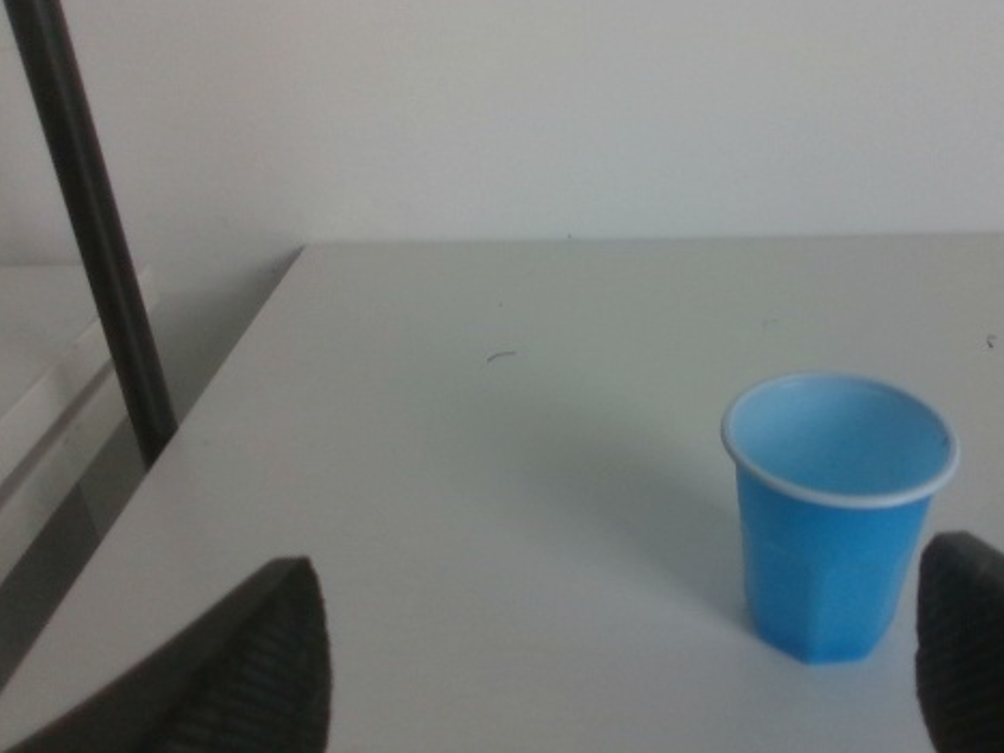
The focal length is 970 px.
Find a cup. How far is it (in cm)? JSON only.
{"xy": [844, 451], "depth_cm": 35.5}
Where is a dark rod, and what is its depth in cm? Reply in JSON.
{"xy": [129, 346], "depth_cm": 46.2}
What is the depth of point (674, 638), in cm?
34.6
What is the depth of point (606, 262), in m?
0.638
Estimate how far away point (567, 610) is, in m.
0.359
